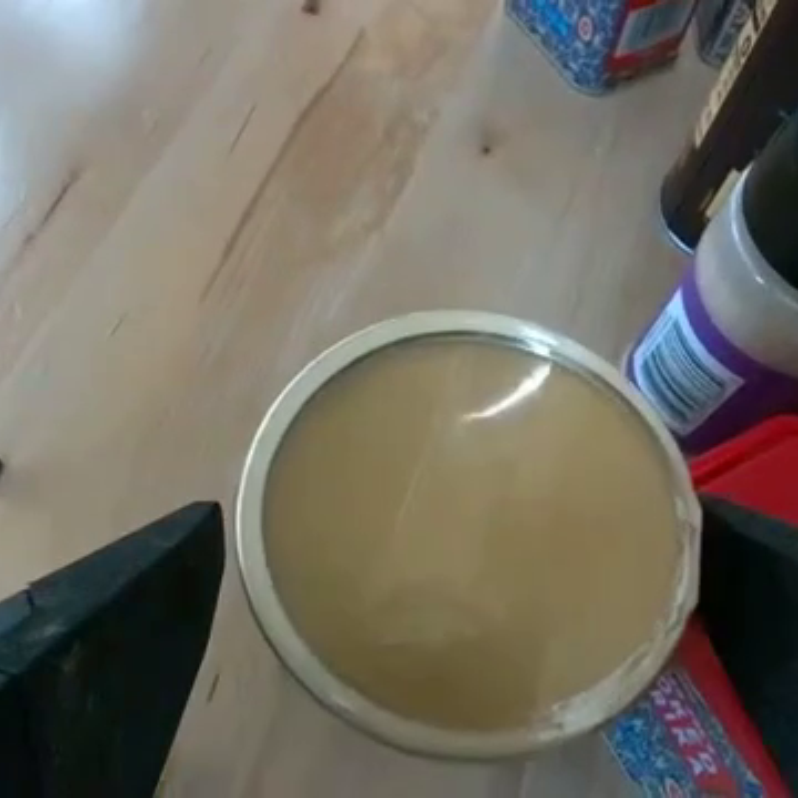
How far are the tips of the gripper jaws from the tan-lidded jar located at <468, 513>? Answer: 1.5 centimeters
